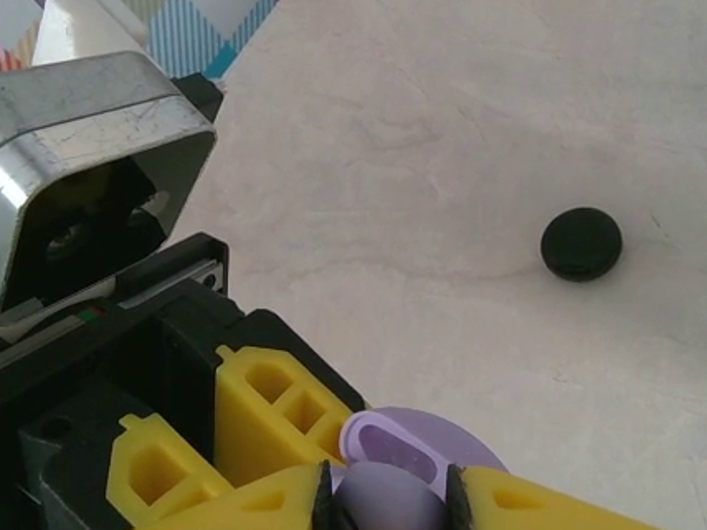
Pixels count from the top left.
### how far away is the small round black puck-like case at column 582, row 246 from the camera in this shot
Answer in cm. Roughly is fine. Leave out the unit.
39

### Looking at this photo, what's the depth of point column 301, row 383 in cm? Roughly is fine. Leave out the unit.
16

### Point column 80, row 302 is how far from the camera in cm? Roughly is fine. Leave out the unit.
16

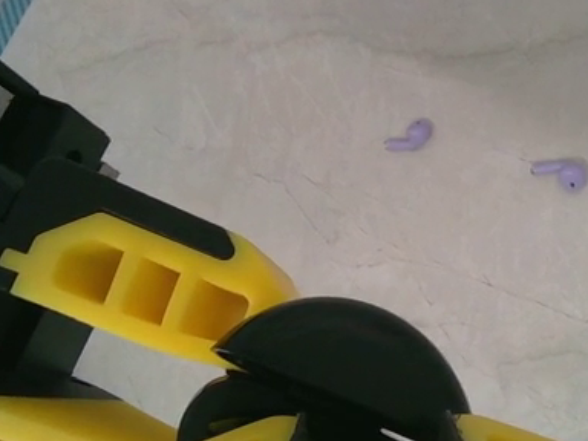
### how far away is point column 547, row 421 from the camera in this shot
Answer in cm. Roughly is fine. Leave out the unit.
33

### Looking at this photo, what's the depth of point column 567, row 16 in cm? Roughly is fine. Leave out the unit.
36

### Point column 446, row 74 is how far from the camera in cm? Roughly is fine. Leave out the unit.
40

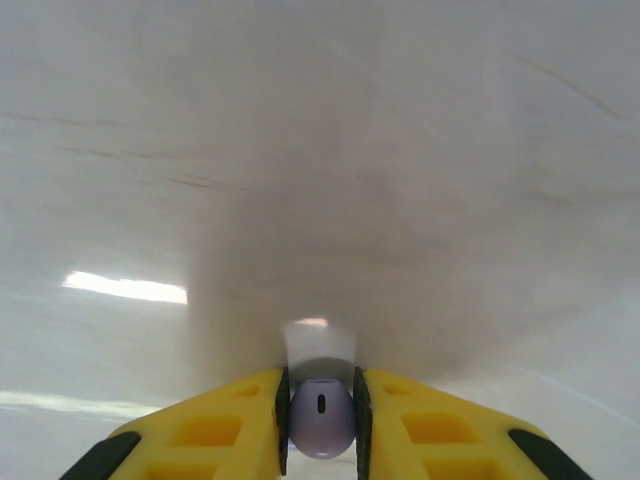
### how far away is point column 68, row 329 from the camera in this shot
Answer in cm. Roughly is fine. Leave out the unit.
8

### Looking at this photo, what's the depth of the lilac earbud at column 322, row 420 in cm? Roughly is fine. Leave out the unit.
8

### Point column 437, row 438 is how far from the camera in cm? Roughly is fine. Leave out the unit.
7

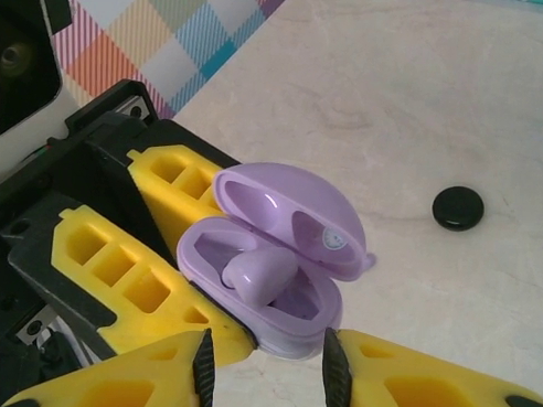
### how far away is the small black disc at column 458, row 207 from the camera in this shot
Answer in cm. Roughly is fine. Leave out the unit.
45

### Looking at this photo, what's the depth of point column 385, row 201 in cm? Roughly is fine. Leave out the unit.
50

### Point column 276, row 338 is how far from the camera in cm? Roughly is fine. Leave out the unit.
11

